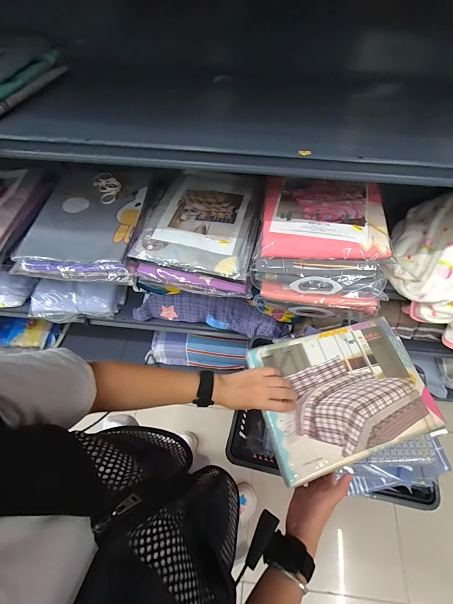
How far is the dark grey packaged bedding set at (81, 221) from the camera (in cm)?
79.0
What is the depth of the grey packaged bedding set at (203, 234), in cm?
75.7
